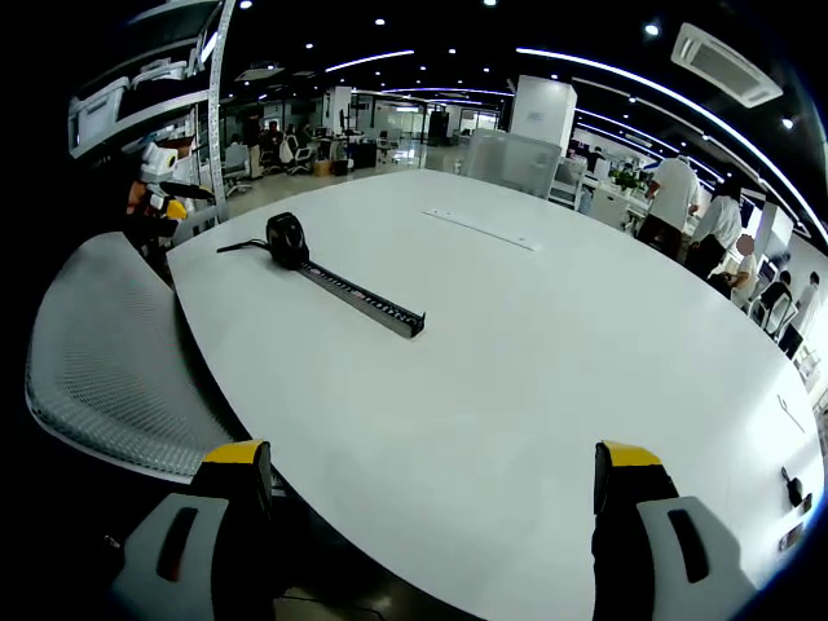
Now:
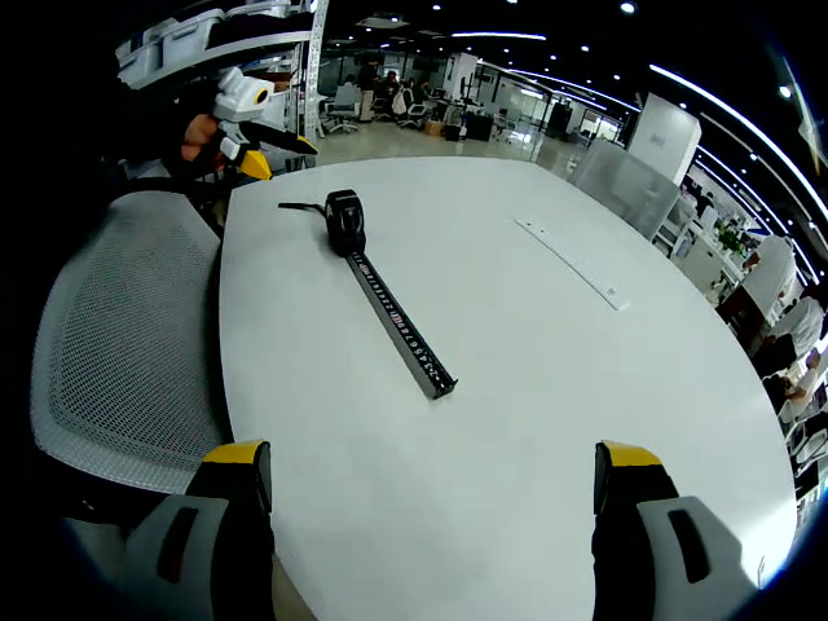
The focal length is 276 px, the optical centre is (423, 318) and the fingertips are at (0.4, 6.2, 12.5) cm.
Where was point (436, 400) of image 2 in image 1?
[413, 338]
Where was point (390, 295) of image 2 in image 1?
[344, 281]
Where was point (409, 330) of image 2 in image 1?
[371, 298]
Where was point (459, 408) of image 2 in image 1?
[434, 337]
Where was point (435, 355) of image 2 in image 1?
[399, 306]
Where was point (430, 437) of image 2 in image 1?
[420, 363]
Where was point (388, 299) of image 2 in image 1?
[344, 284]
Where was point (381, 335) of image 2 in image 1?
[346, 309]
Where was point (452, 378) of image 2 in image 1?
[419, 315]
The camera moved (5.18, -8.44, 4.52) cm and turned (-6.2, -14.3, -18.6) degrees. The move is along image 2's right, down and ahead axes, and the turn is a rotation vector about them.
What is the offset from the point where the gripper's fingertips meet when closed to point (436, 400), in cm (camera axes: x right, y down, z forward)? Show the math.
Same point in image 1: (413, 338)
Lens distortion: small
Without the rotation = (413, 338) rotated by (6.2, 14.3, 18.6) degrees = (480, 316)
Disparity in y = 316 − 400 = -84 px
Pixels from centre = 316 − 318 = -2 px
Depth = (focal length × move down − pixels from centre × move ahead) ÷ disparity = (276 × (-8.44) − (-2) × 4.52) ÷ (-84) = (-2329.44 − (-9.04)) ÷ (-84) = -2320.4 ÷ (-84) = 27.6 cm
Right of the camera ≈ 1.3 cm
Down from the camera ≈ 8.5 cm
Offset = (right, down, depth) − fingertips = (1.3, 8.5, 27.6) − (0.4, 6.2, 12.5) = (0.9, 2.3, 15.1) cm
If I closed now, would that point be between the fingertips? no
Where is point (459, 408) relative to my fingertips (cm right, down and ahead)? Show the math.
Same point in image 1: (434, 337)
Lens distortion: small
Without the rotation = (434, 337) rotated by (6.2, 14.3, 18.6) degrees = (502, 322)
Disparity in y = 322 − 408 = -86 px
Pixels from centre = 322 − 318 = 4 px
Depth = (focal length × move down − pixels from centre × move ahead) ÷ disparity = (276 × (-8.44) − 4 × 4.52) ÷ (-86) = (-2329.44 − 18.08) ÷ (-86) = -2347.52 ÷ (-86) = 27.3 cm
Right of the camera ≈ 3.7 cm
Down from the camera ≈ 9.3 cm
Offset = (right, down, depth) − fingertips = (3.7, 9.3, 27.3) − (0.4, 6.2, 12.5) = (3.3, 3.1, 14.8) cm
If I closed now, would that point be between the fingertips? no
